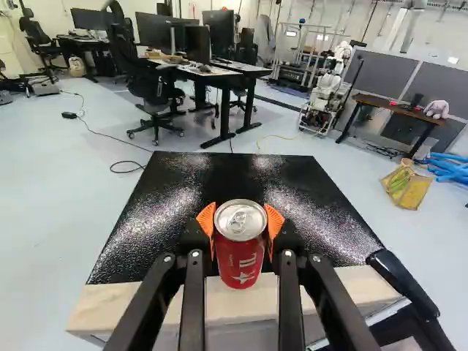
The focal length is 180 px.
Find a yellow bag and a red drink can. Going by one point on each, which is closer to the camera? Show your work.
Yellow bag: at (406, 186), depth ≈ 160.1 cm
Red drink can: at (239, 219), depth ≈ 17.2 cm
Comparison: 17.2 < 160.1
Closer: red drink can
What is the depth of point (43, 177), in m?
1.401
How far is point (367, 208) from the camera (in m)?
1.615
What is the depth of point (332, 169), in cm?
208.0
